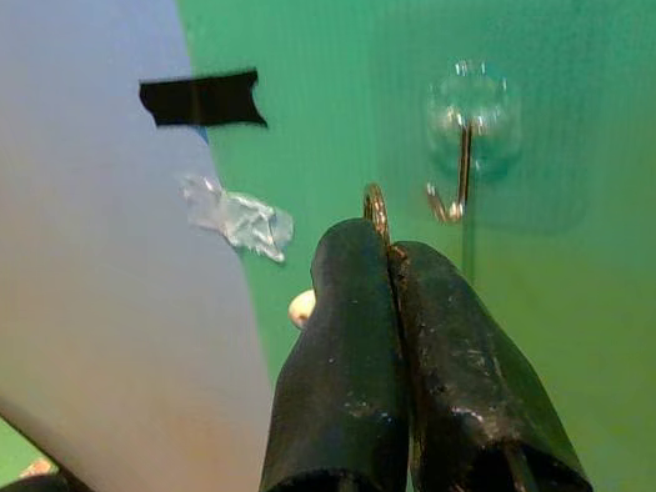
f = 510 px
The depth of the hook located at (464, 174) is 137 millimeters.
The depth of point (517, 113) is 122 millimeters.
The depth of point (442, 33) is 123 millimeters.
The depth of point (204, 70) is 179 millimeters.
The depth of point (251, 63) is 164 millimeters.
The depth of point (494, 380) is 60 millimeters.
